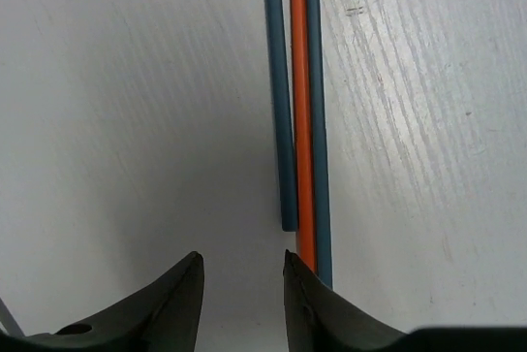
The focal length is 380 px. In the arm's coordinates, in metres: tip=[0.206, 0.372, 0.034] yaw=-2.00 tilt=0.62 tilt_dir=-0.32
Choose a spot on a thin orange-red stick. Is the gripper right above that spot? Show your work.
Thin orange-red stick: pixel (307, 250)
Where the gripper would land: (248, 244)
Gap right in the image ≈ 0.025 m
Gap up in the image ≈ 0.000 m
Image right, in the arm's axes = (cos(yaw), sin(yaw)) = (cos(-2.00), sin(-2.00)) = (-0.416, -0.909)
Image up, in the arm's axes = (-sin(yaw), cos(yaw)) = (0.909, -0.416)
Move = gap right * image right + gap up * image up = 0.025 * (-0.416, -0.909) + 0.000 * (0.909, -0.416) = (-0.010, -0.023) m
Goal = tip + move = (0.206, 0.372) + (-0.010, -0.023) = (0.196, 0.349) m
Distance to move = sqrt((-0.010)^2 + (-0.023)^2) = 0.025 m
Lined up (within 0.02 m)? 0.025 >= 0.02, so no
